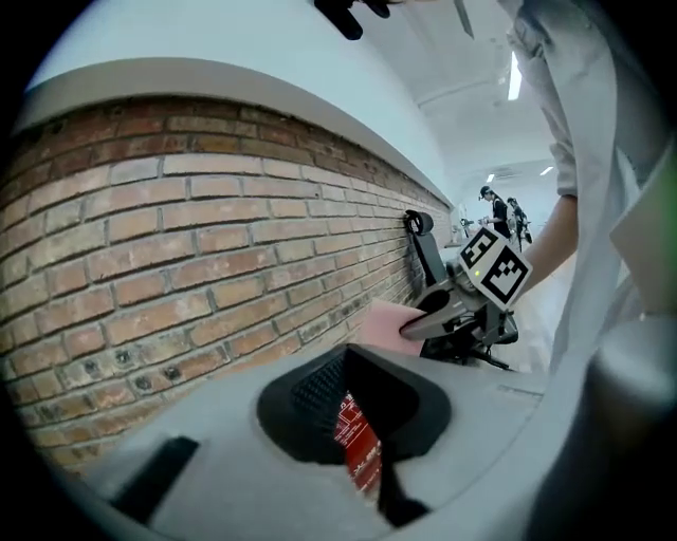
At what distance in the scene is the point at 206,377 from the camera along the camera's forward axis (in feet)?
0.791

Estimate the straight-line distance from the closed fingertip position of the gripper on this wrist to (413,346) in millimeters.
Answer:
174

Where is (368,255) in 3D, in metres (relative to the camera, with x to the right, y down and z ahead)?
(0.117, -0.056, 0.662)

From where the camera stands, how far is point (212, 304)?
27.2 cm

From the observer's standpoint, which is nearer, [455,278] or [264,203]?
[455,278]

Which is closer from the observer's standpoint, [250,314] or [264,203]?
[250,314]

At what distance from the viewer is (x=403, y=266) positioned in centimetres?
91.2

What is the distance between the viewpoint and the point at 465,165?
235.1 centimetres

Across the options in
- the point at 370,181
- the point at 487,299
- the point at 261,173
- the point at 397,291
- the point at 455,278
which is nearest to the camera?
the point at 487,299

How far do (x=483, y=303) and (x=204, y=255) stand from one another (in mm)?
462

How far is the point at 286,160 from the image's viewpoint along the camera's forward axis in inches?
15.67

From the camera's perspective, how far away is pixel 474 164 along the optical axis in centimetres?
224.9

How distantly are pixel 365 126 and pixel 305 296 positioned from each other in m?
0.618

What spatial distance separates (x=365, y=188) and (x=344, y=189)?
0.151m

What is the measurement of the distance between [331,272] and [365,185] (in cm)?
44.2

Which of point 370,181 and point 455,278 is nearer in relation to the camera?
point 455,278

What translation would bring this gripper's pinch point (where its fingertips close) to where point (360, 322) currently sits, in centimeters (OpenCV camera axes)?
(6.8, 16.2, 49.9)

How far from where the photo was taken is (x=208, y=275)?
271 millimetres

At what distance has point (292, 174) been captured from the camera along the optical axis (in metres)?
0.415

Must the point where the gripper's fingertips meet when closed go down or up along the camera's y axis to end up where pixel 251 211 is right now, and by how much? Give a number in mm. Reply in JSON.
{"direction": "up", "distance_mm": 187}

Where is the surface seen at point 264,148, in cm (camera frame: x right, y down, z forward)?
(-20.6, -32.7, 35.0)

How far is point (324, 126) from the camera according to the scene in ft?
1.431

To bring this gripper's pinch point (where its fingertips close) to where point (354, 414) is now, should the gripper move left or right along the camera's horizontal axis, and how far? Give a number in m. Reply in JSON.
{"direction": "right", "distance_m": 0.035}

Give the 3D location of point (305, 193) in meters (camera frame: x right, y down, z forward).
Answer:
(-0.107, -0.224, 0.446)

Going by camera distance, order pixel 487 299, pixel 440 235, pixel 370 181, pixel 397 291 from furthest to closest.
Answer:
pixel 440 235
pixel 397 291
pixel 370 181
pixel 487 299

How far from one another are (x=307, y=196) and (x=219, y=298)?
362mm

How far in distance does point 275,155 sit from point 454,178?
3858 mm
